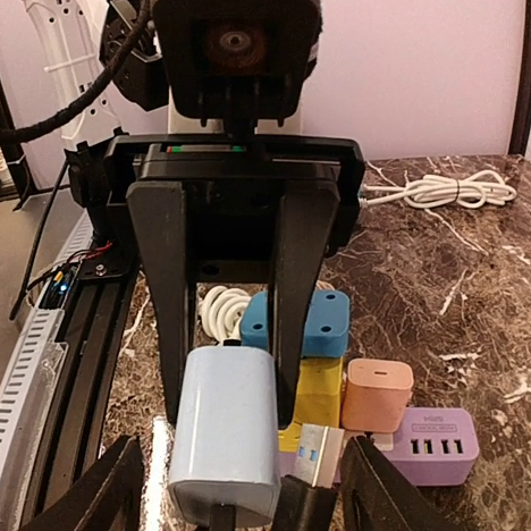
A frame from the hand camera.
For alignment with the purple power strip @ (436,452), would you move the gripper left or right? Right for the purple power strip @ (436,452).
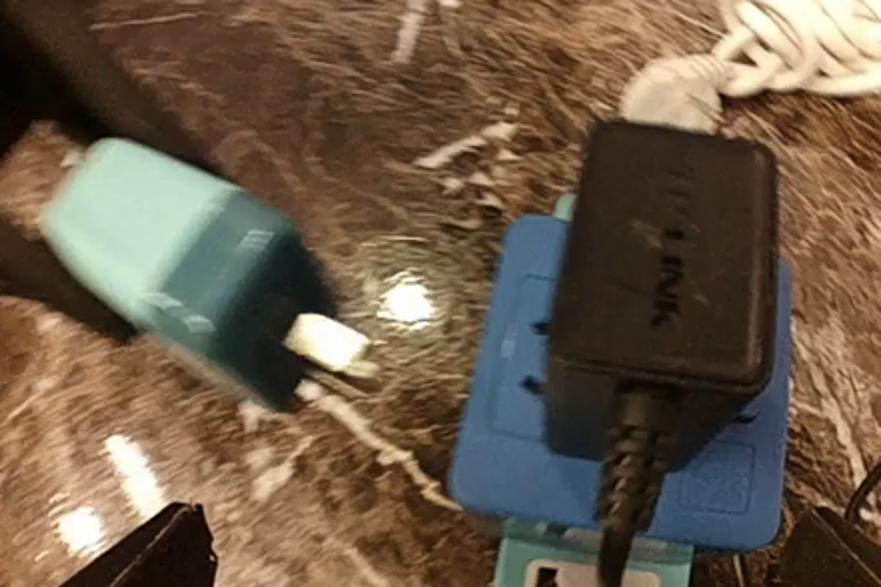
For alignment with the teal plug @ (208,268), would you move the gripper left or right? Left for the teal plug @ (208,268).
